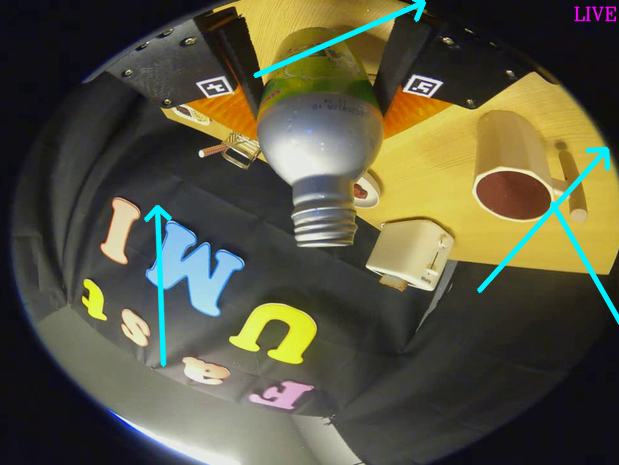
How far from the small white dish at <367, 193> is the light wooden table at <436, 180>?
approximately 14.8 centimetres
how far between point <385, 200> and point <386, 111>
approximately 34.7 centimetres
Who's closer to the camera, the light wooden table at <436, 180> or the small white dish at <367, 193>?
the light wooden table
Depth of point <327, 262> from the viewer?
approximately 72.1 centimetres
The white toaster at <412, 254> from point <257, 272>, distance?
approximately 47.9 centimetres
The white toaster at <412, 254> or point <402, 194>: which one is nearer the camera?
point <402, 194>
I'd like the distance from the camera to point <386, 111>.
approximately 9.0 centimetres
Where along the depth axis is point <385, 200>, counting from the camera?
approximately 41.6 centimetres
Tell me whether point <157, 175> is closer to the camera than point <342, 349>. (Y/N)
Y
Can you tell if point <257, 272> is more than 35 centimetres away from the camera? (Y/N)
Y
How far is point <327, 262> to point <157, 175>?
approximately 70.5 centimetres
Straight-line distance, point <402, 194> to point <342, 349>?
approximately 75.7 centimetres
